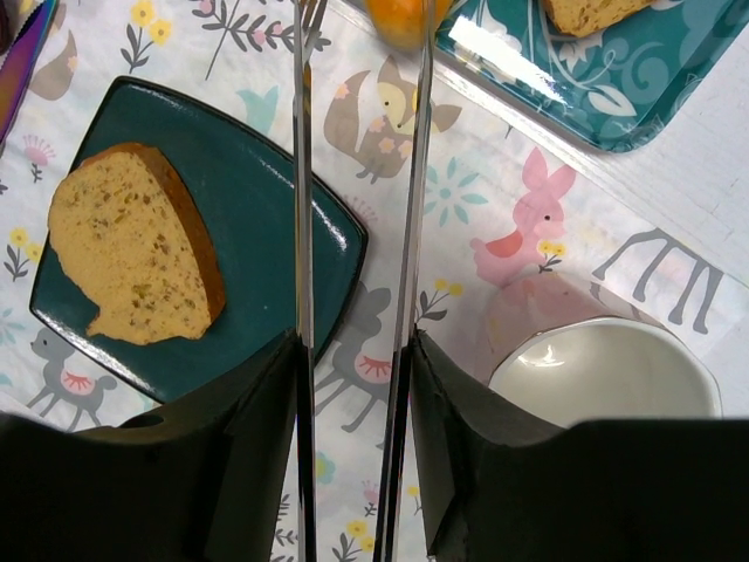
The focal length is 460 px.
- Distance of the tray seen at (612,84) from the gripper fingertips?
A) 19.2 centimeters
B) 10.1 centimeters
- A
- How far would my fingertips travel in a straight line to get to the dark teal square plate seen at (238,176)?
A) 14.9 centimeters
B) 10.6 centimeters
- A
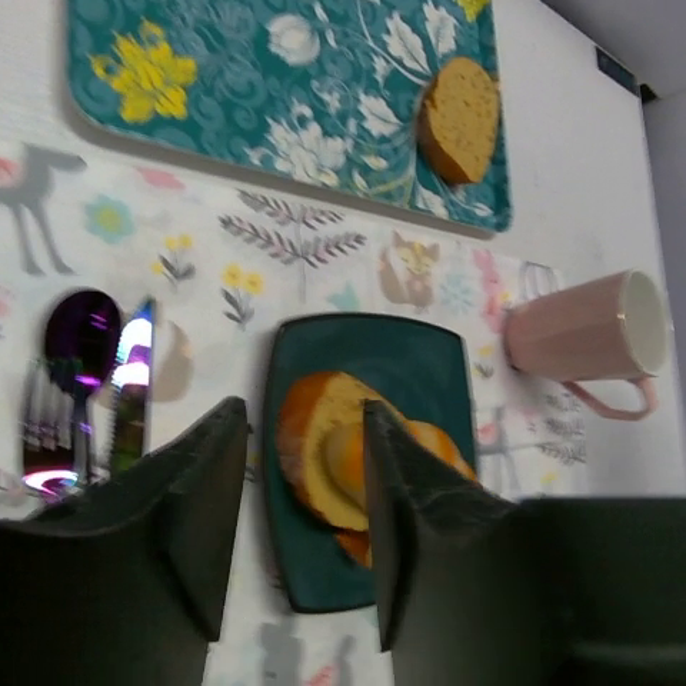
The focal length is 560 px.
- Distance of the dark teal square plate seen at (412,360) from the gripper fingertips?
A) 51.2 centimeters
B) 208.0 centimeters
C) 103.2 centimeters
D) 25.4 centimeters
- D
- How far would my fingertips travel in a straight line to get to the tray seen at (300,92)?
A) 31.3 centimeters
B) 4.6 centimeters
C) 16.5 centimeters
D) 8.7 centimeters
- A
